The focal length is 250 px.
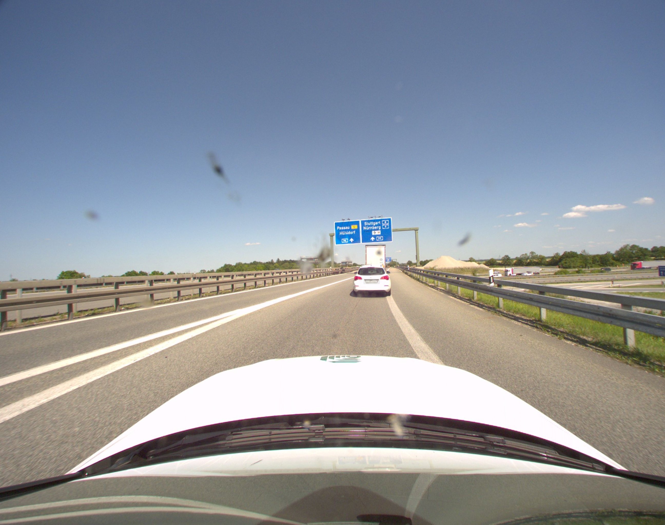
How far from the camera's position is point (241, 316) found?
23.7 ft

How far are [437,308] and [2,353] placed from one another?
1010 centimetres

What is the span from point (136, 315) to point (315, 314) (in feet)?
17.9

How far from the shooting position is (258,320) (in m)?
6.71

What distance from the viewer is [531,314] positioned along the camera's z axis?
24.1 feet

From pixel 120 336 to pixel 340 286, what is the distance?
43.4 ft

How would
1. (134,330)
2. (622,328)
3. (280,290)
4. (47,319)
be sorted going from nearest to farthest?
(622,328)
(134,330)
(47,319)
(280,290)

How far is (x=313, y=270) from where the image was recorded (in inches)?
1229

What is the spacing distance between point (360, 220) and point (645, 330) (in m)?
40.1

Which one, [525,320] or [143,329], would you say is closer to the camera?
[143,329]

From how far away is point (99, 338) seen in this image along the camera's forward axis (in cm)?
522

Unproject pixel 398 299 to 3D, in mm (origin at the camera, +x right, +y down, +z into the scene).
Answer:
(2619, 1613, 10553)

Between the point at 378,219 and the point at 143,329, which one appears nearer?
the point at 143,329

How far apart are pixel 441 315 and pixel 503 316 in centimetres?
179

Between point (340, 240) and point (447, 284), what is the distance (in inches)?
1198

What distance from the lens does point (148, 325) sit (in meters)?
6.20

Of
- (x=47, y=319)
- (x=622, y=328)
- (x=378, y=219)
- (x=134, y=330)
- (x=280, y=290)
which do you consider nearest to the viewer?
(x=622, y=328)

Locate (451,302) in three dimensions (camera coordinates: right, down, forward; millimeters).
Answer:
(4472, 1593, 9725)

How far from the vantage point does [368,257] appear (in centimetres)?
3209

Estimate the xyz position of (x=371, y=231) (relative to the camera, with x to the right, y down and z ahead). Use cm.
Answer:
(588, -496, 4271)

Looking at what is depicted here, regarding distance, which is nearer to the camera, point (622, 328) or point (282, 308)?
point (622, 328)

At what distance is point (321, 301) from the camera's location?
10147mm

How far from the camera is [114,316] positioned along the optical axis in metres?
7.57
